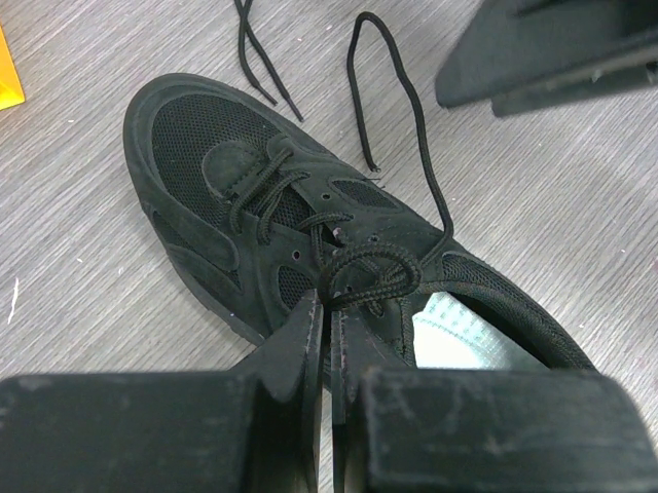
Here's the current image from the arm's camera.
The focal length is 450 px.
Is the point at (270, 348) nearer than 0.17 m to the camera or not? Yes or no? Yes
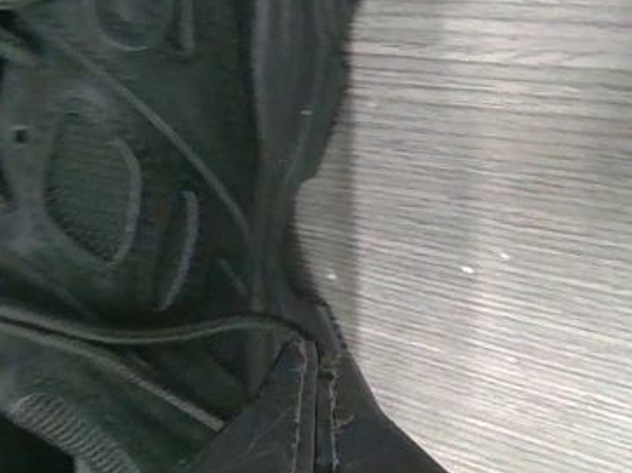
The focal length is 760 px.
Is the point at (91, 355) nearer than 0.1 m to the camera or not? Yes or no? No
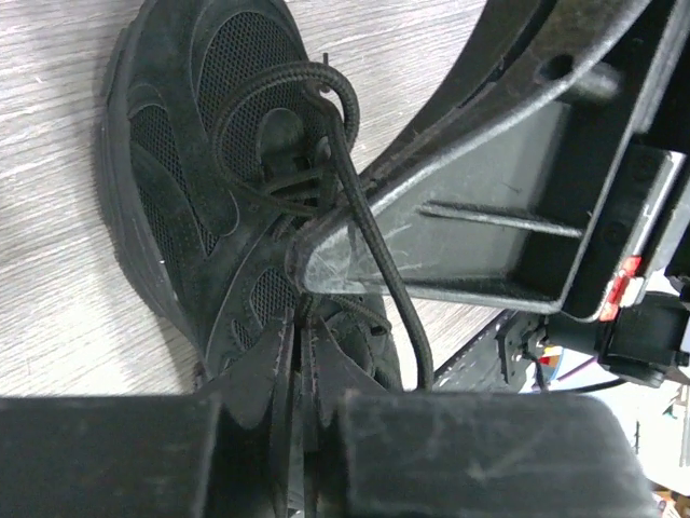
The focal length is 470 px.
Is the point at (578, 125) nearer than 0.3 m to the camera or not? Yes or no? Yes
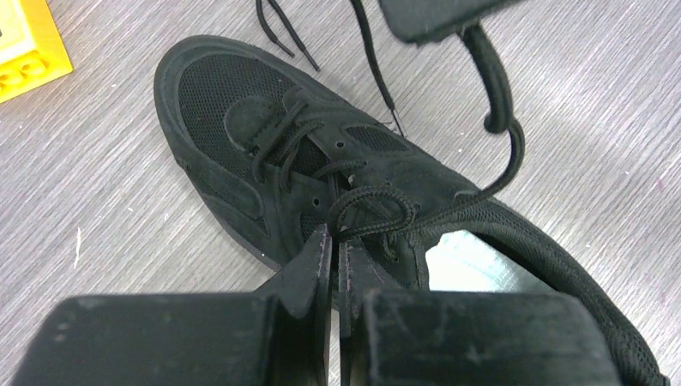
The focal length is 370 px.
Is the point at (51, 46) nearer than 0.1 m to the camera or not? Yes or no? No
